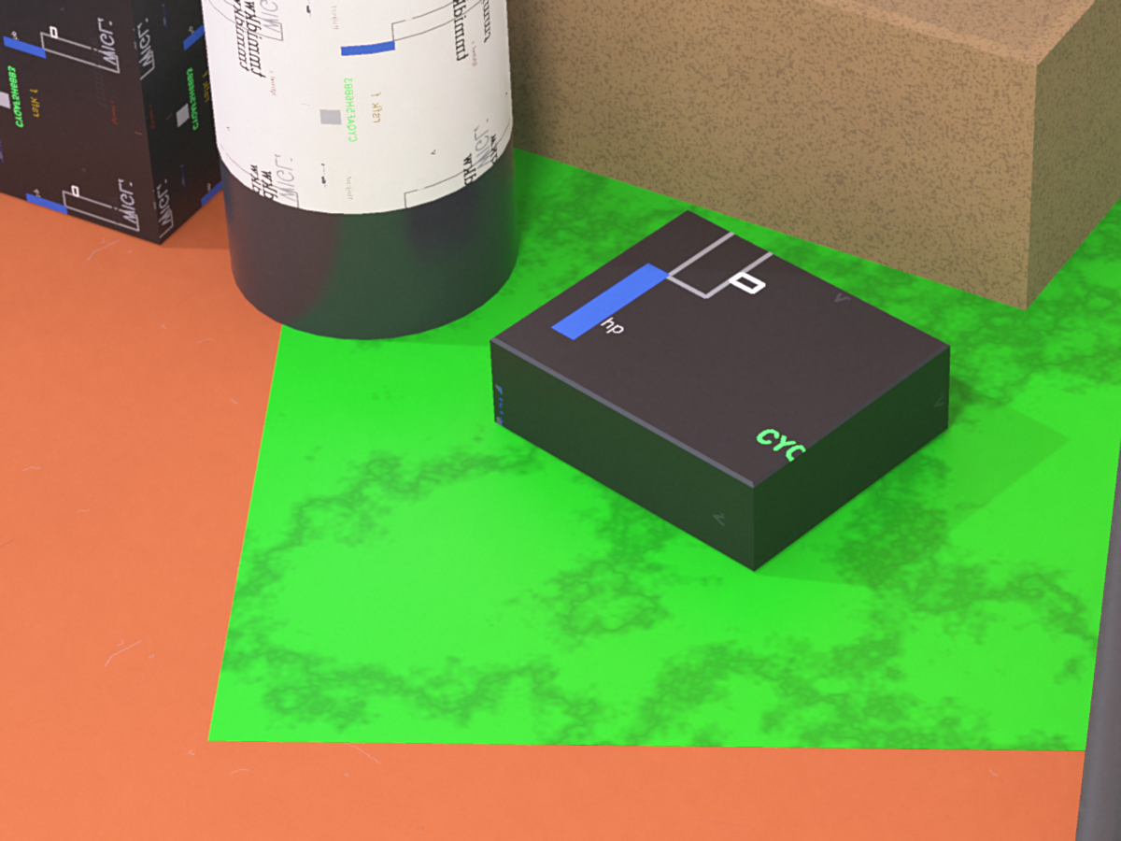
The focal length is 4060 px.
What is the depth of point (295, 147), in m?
1.008
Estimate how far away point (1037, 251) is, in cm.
103.6
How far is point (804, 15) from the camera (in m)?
1.025
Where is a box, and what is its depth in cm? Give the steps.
Pixel: (720, 387)
Endpoints: (562, 291), (882, 476)
Size in pixels = √((882 − 562)² + (476 − 291)²) = 370 px
Real size ≈ 9.2 cm
Distance = focal length × real size ÷ size in pixels = 4060 × 9.2 ÷ 370 = 101.0 cm
